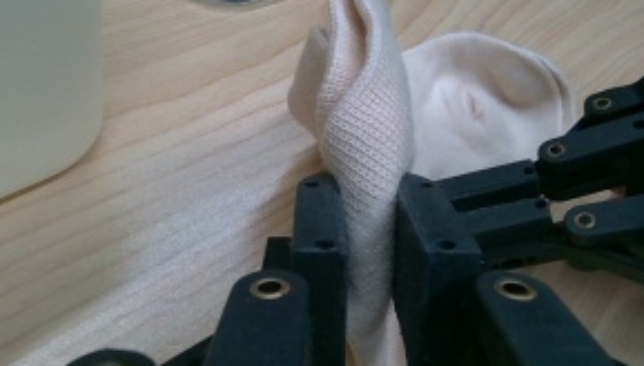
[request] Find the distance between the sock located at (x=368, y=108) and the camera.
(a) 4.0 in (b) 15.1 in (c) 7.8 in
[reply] a
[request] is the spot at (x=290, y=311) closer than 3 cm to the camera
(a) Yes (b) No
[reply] b
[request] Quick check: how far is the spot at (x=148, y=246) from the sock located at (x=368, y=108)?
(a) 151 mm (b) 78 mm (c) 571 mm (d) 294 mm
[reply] b
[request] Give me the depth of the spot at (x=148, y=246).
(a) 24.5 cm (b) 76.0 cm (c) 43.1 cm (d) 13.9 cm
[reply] d
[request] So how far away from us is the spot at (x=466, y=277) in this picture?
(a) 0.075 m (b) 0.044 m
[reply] a
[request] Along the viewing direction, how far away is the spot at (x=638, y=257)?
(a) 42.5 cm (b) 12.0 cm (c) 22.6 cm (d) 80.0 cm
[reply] b
